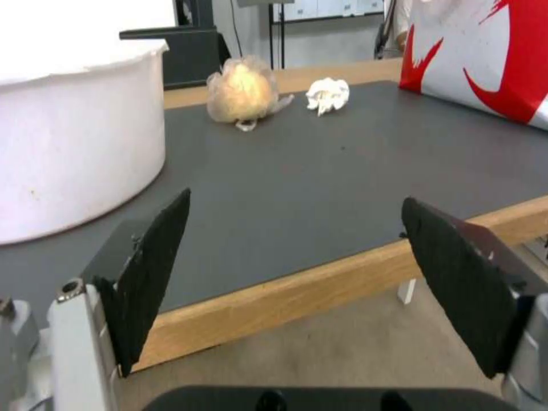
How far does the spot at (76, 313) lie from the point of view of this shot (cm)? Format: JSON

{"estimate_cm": 6.5}

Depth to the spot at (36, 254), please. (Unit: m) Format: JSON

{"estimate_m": 0.186}

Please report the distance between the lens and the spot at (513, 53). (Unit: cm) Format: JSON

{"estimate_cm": 32.0}

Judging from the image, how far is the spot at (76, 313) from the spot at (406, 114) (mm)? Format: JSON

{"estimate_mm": 414}

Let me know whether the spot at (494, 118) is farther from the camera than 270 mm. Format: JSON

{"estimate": true}

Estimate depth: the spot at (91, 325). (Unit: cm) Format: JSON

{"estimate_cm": 6.4}

